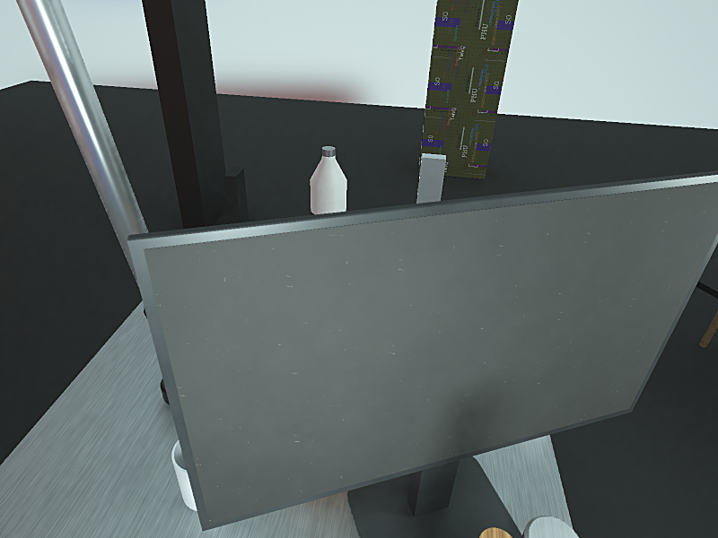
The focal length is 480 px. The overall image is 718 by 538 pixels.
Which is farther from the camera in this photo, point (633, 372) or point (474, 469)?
point (474, 469)

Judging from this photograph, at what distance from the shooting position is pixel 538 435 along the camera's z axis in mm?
657

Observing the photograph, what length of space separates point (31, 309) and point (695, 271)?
2.297 meters

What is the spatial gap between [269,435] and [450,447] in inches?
9.60

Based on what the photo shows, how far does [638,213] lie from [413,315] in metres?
0.250

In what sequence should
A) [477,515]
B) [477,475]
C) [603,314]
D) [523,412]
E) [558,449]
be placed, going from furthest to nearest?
[558,449]
[477,475]
[477,515]
[523,412]
[603,314]

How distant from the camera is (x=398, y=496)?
2.350 feet

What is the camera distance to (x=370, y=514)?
2.269 feet

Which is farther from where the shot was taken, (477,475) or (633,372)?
(477,475)

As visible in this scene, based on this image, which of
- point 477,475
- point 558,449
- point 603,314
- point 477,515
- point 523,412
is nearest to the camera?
point 603,314

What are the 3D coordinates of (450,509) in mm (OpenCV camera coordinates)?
(134, 352, 702)

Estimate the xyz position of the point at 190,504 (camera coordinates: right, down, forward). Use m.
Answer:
(-0.242, 0.339, 0.691)

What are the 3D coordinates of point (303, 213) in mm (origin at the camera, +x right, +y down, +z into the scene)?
(-329, -329, 2863)

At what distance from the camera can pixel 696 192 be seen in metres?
0.491

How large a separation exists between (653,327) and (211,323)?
1.752 ft

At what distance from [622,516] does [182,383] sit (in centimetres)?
142.5

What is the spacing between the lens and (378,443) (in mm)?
551

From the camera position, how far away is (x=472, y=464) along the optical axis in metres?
0.767

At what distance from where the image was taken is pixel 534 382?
0.584m

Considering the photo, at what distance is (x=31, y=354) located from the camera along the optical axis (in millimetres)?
1797

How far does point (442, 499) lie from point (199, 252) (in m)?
0.535

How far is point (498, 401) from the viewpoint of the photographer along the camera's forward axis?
0.581 metres
